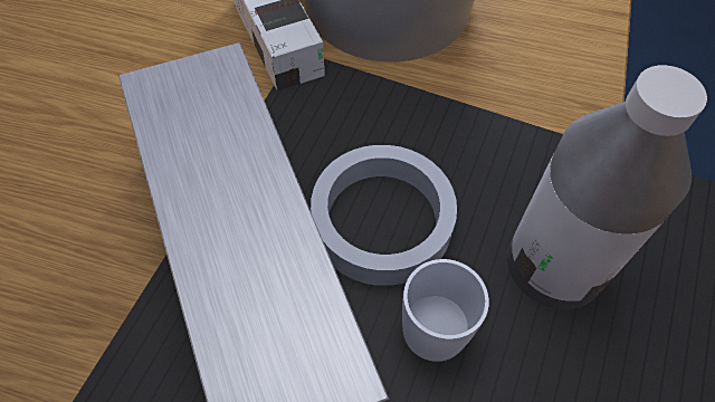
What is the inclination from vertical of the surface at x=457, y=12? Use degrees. 4
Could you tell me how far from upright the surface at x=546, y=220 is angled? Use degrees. 0
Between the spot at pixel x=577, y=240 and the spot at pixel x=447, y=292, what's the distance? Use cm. 9.3
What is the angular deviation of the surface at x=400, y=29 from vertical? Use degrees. 3
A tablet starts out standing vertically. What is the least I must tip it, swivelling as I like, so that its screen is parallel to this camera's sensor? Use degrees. 59
